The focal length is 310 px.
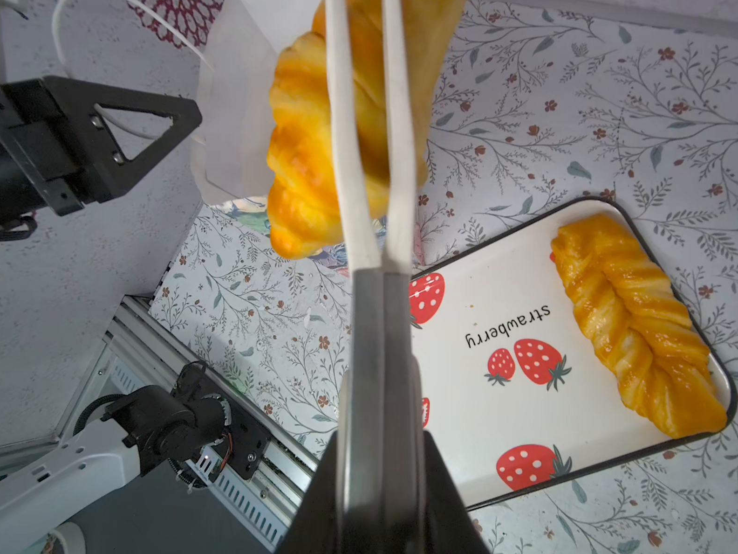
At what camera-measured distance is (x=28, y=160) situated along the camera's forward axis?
0.177 m

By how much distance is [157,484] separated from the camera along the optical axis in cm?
53.3

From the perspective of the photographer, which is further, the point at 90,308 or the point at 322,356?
the point at 90,308

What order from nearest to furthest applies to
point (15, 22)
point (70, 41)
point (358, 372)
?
point (358, 372) < point (15, 22) < point (70, 41)

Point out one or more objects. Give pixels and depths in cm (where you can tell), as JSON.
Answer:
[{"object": "strawberry-print tray", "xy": [494, 409], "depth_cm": 37.9}, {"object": "twisted loaf", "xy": [635, 327], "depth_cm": 32.4}, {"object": "croissant", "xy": [305, 157]}]

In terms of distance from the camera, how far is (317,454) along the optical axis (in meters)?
0.450

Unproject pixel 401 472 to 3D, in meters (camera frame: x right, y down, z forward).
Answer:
(0.007, 0.036, 0.062)

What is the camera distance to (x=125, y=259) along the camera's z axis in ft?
2.004

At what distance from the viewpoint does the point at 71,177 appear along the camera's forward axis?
0.655 feet

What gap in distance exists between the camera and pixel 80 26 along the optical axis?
0.435 m

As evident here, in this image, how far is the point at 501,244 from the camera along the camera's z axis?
0.406 m

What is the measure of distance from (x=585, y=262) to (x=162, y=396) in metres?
0.537

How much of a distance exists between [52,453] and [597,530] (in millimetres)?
573

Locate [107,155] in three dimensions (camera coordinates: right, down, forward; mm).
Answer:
(-169, -74, 209)

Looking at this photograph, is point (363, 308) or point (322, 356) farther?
point (322, 356)

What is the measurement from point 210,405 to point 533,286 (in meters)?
0.482

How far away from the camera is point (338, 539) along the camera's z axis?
62 millimetres

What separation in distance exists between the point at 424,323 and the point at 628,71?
1.370 feet
